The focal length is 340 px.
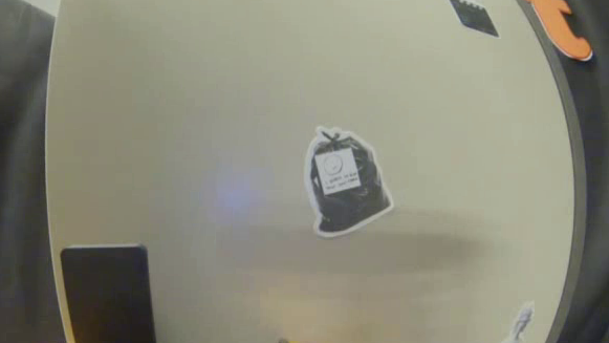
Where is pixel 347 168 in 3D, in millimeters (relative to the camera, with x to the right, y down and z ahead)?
(20, -2, 158)

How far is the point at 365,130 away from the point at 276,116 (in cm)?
4.3

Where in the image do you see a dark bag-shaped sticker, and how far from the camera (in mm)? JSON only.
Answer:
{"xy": [346, 180], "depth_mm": 157}

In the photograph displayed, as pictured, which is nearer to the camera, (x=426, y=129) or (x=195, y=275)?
(x=195, y=275)

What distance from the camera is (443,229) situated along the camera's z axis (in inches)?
6.62

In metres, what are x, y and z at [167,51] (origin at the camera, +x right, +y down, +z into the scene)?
(-0.060, -0.067, 0.145)

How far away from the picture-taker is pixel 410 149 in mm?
169

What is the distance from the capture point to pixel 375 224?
0.158 meters

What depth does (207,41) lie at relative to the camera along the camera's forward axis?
0.497 feet

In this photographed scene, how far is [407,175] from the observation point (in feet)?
0.546

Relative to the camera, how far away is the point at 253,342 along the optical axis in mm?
134

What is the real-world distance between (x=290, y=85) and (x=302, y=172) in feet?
0.155

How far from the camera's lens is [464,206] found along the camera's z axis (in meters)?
0.174

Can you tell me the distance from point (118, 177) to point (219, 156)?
45mm

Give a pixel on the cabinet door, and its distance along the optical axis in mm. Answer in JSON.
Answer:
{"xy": [304, 83], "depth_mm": 160}

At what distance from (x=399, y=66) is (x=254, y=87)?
0.083 m

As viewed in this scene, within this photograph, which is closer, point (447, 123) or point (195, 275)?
point (195, 275)

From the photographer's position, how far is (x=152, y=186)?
13.4 centimetres

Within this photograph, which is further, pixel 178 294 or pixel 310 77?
pixel 310 77
